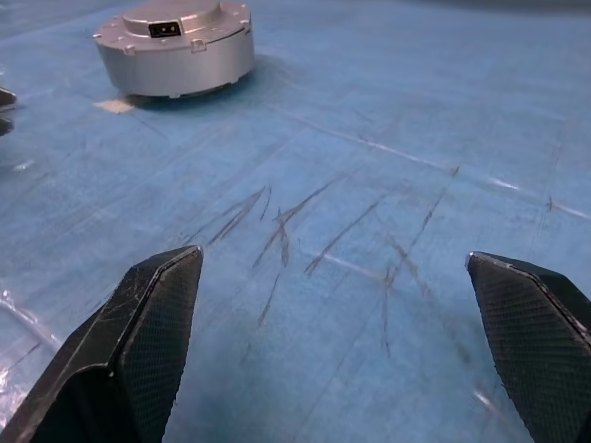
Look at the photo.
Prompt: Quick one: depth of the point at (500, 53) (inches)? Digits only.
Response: 9.7

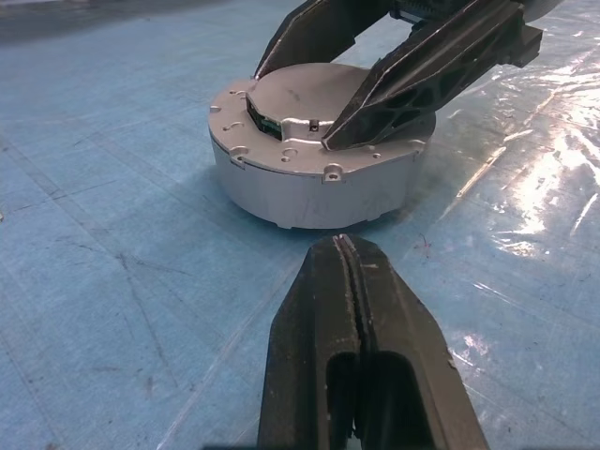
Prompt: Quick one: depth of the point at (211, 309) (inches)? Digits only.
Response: 4.7

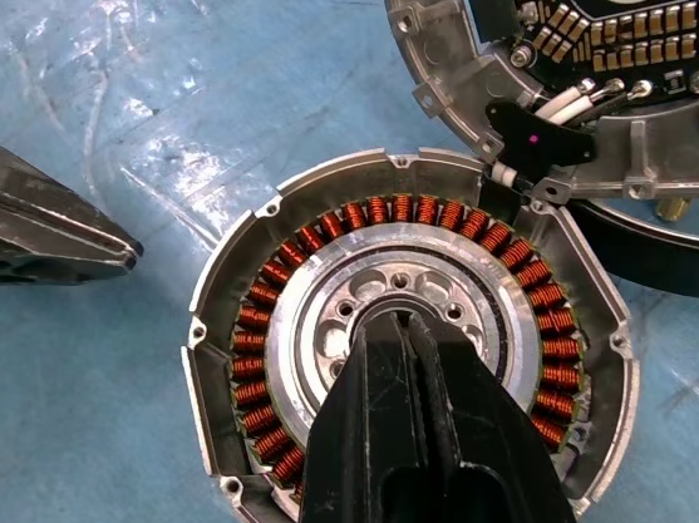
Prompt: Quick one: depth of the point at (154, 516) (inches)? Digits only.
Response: 4.8

